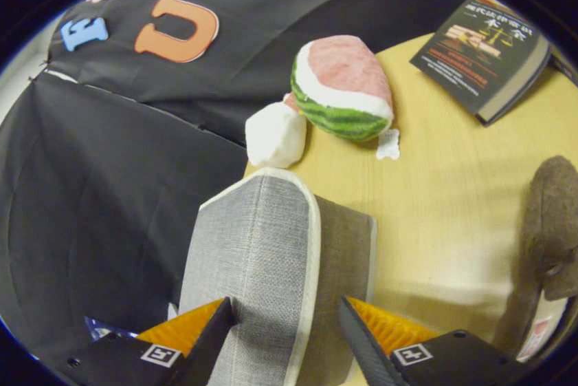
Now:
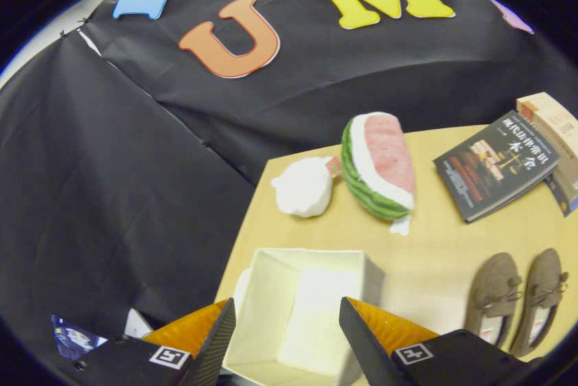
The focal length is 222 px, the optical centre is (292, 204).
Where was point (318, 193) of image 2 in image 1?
[281, 134]
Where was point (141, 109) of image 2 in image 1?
[131, 114]
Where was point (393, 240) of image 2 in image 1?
[382, 169]
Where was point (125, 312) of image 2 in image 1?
[164, 307]
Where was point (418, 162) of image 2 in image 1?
[396, 69]
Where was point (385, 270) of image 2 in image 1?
[379, 216]
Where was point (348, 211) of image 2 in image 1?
[327, 147]
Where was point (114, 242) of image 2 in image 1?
[136, 239]
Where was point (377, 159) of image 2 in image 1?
[320, 70]
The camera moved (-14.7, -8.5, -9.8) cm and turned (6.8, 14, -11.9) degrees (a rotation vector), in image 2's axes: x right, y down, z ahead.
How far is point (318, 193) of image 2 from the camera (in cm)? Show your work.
Same point in image 1: (281, 134)
Lens distortion: too large to triangulate
Depth ≈ 49.7 cm
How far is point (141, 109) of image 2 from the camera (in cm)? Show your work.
Same point in image 1: (131, 114)
Lens distortion: too large to triangulate
Depth ≈ 68.9 cm
